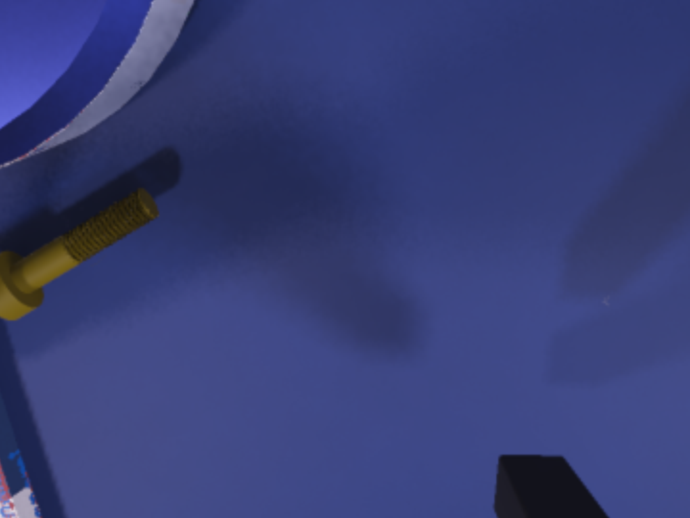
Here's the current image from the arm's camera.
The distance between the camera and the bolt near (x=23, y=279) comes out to 128 mm.
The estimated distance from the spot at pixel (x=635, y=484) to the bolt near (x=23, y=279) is 119 mm.
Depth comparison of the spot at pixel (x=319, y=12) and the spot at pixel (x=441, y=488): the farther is the spot at pixel (x=441, y=488).
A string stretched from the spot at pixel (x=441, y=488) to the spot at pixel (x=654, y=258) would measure 58 mm.
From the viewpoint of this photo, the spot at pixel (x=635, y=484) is 150 mm away.
